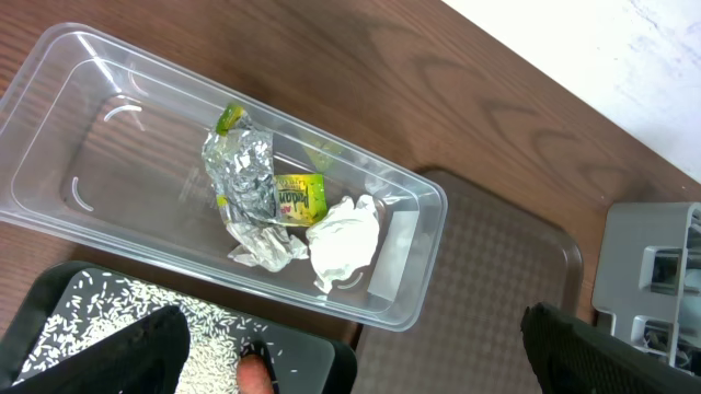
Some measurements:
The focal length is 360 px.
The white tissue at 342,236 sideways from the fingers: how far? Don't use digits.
left: one centimetre

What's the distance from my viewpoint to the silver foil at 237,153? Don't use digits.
twenty-seven centimetres

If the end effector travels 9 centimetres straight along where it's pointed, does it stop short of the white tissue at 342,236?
yes

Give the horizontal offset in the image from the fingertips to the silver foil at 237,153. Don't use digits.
left: nine centimetres

